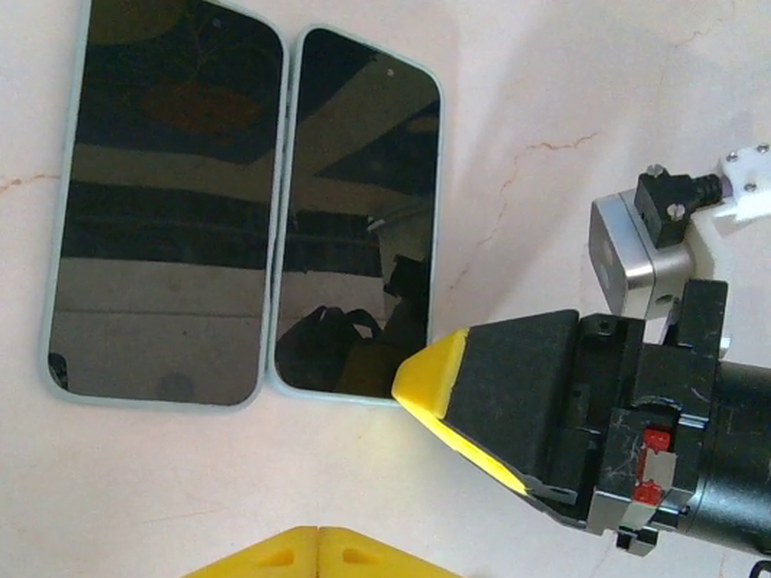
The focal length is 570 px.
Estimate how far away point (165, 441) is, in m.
0.195
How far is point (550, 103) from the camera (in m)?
0.306
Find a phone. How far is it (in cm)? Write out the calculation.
Position in the image: (355, 249)
Endpoints: (347, 394), (367, 45)
Span in the image = √((367 − 347)² + (394 − 45)²) = 350 px
True span ≈ 14.7 cm
Depth = focal length × true span ÷ span in the image = 570 × 14.7 ÷ 350 = 23.9 cm
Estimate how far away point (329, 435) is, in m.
0.225
